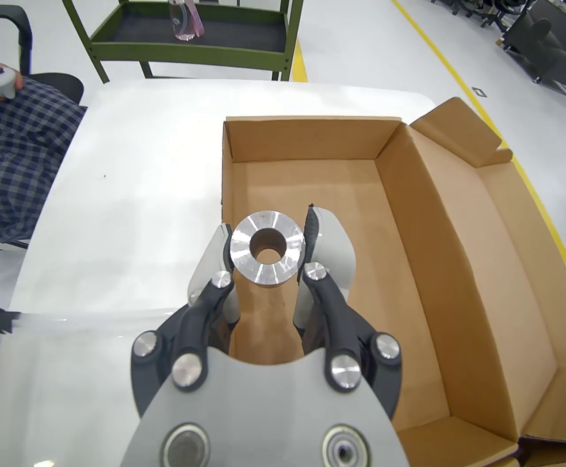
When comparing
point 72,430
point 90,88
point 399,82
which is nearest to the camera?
point 72,430

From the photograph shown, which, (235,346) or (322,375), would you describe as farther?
(235,346)

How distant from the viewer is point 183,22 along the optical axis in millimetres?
673

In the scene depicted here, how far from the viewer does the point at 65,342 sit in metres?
0.19

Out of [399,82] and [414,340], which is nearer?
[414,340]

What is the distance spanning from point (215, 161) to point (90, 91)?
1.45 metres

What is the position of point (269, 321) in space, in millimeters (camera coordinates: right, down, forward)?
(-6, 93, 204)

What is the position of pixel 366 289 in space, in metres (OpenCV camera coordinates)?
(0.097, 0.068, 0.221)

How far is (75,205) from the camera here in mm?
244

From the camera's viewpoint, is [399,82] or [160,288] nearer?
[160,288]

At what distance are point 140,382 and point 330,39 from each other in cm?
208.1

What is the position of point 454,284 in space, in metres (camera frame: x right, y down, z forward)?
(0.163, 0.053, 0.181)

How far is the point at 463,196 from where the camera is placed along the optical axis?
0.23 meters

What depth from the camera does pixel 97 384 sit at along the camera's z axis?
0.18 m

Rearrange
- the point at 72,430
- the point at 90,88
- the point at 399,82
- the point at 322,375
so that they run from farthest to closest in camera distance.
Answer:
the point at 399,82, the point at 90,88, the point at 72,430, the point at 322,375

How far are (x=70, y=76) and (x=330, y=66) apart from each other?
139.9 cm

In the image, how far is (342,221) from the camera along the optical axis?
25.0 centimetres

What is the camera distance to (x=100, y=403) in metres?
0.17

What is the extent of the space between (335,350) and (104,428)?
0.24 meters

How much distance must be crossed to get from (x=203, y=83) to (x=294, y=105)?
157mm

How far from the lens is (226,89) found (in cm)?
33.7

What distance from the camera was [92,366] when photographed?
0.596 feet

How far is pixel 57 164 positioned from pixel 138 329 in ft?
1.47
